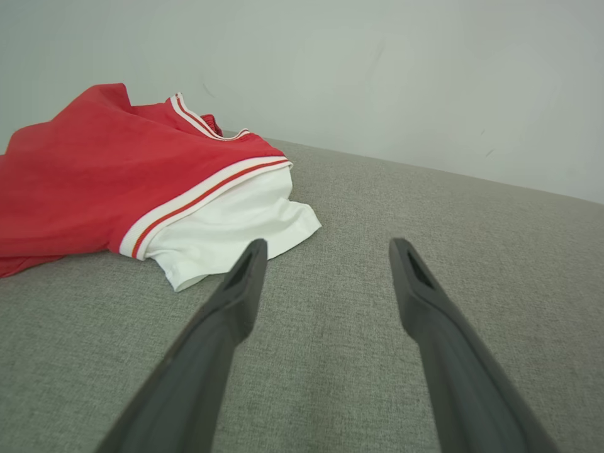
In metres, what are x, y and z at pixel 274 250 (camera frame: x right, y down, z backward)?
(-0.021, 0.018, -0.235)

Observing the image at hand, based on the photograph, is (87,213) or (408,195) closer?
(87,213)

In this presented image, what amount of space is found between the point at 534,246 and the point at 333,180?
212 mm

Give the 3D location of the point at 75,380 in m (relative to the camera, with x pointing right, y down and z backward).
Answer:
(-0.119, 0.080, -0.166)

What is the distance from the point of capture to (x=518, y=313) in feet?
0.71

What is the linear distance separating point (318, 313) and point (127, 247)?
0.14 metres

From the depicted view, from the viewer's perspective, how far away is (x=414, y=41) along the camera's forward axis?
1.572ft

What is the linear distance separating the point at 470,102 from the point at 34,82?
0.84 metres

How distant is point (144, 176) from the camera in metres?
0.23

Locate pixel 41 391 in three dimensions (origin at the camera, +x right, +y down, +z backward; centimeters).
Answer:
(-13.3, 8.4, -16.1)

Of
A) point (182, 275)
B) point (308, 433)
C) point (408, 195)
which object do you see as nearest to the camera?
point (308, 433)

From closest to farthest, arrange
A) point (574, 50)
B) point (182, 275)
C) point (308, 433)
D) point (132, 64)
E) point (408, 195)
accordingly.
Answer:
1. point (308, 433)
2. point (182, 275)
3. point (408, 195)
4. point (574, 50)
5. point (132, 64)

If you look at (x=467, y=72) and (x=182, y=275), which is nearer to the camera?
(x=182, y=275)

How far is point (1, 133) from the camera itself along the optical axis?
2.240 ft

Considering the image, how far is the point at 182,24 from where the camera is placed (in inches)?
20.35

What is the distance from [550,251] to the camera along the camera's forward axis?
0.28 m

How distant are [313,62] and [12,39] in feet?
1.88

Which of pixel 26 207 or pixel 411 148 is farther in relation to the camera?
pixel 411 148

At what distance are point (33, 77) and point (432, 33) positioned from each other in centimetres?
75.2

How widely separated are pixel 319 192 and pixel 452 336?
253 mm

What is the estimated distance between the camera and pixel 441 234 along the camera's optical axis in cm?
27.6

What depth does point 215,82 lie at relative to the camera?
22.08 inches

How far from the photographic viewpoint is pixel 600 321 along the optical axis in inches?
8.56
